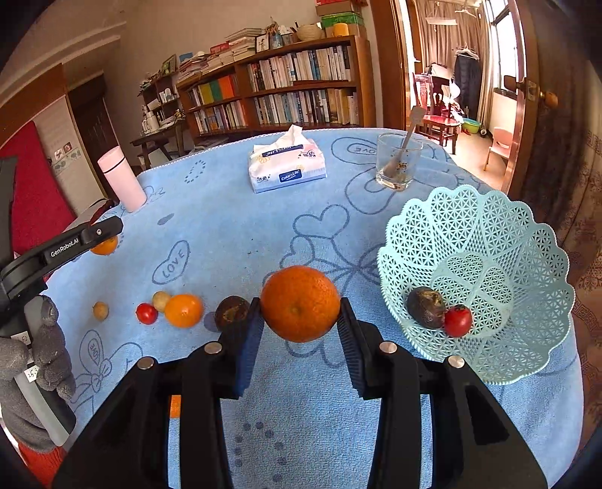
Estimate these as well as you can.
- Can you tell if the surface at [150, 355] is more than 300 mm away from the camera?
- No
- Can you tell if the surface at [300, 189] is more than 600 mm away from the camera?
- No
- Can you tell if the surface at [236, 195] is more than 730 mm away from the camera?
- No
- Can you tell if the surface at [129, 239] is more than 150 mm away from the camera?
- Yes
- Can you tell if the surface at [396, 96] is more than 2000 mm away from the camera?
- No
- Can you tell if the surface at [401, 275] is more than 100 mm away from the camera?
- Yes
